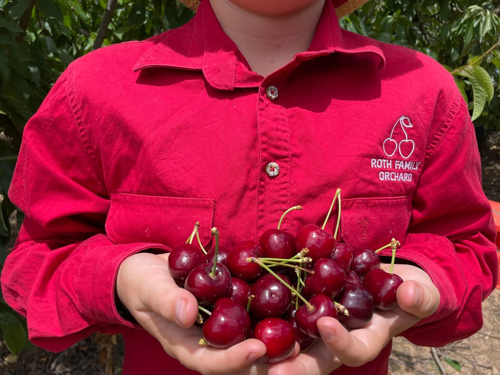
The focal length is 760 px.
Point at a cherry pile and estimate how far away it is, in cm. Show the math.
Pixel: (282, 285)
Endpoints: (178, 285), (400, 281)
Size in the image = sqrt((400 - 178)^2 + (285 - 281)^2) = 222 px
Physical size: about 19.2 cm
Distance = focal length * physical size / size in the image = 760 * 19.2 / 222 = 65.7 cm
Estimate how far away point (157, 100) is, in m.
0.73
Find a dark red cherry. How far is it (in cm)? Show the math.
Pixel: (226, 324)
Endpoints: (213, 346), (238, 303)
Size in the image = sqrt((238 - 213)^2 + (346 - 303)^2) = 50 px
Physical size: about 4.0 cm
Distance = focal length * physical size / size in the image = 760 * 4.0 / 50 = 60.8 cm
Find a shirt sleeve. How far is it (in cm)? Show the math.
Pixel: (452, 232)
Endpoints: (448, 342), (456, 92)
Size in the image = sqrt((456 - 448)^2 + (342 - 92)^2) = 250 px
Physical size: about 25.6 cm
Distance = focal length * physical size / size in the image = 760 * 25.6 / 250 = 77.8 cm
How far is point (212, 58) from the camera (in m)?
0.73
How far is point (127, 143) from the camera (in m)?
0.73
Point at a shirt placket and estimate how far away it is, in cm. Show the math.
Pixel: (272, 154)
Endpoints: (272, 226), (273, 75)
Size in the image = sqrt((273 - 272)^2 + (226 - 75)^2) = 151 px
Physical size: about 14.5 cm
Distance = focal length * physical size / size in the image = 760 * 14.5 / 151 = 73.0 cm
